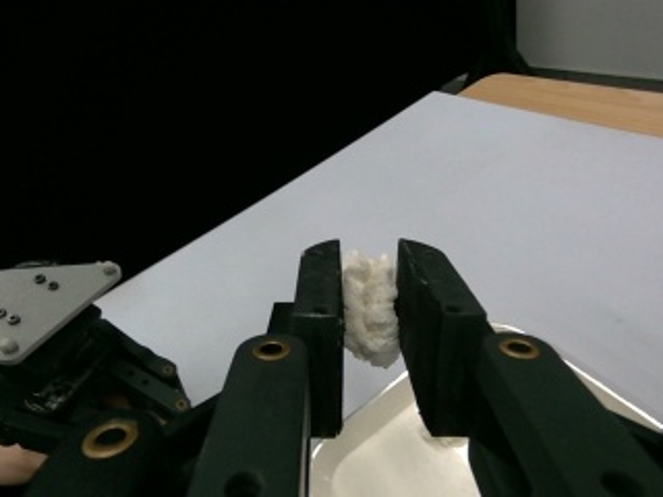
**How much distance separates the camera from the spot at (162,346)? A rough figure will do.**
0.40 m

**Where along the depth axis is the tray near (380,456), counting from the camera? A rough figure will do.**
0.25 m

**What's the depth to the spot at (421,152)? A rough figure will do.**
0.49 m

**camera to the spot at (653,338) distance pls
A rough figure will do.**
0.24 m

**So how far is the spot at (653,338) from the spot at (620,406)? A rough figure will do.**
0.06 m

**How far does the tray near (380,456) sit from the spot at (162,346)? A rough figure will do.**
0.23 m

